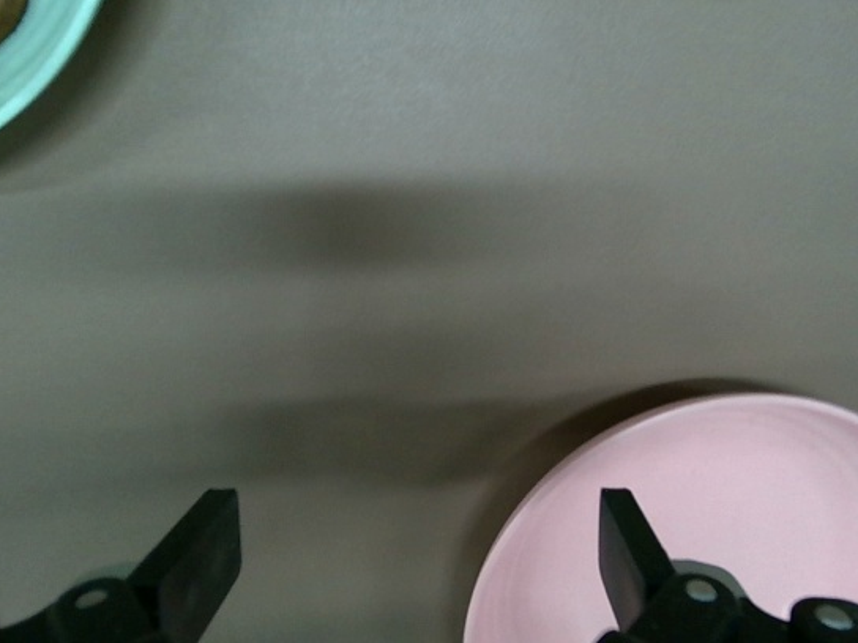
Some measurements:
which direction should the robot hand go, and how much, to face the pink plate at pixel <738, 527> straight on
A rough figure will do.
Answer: right: 0.13 meters; down: 0.05 meters
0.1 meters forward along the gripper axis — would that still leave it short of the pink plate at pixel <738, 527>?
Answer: no
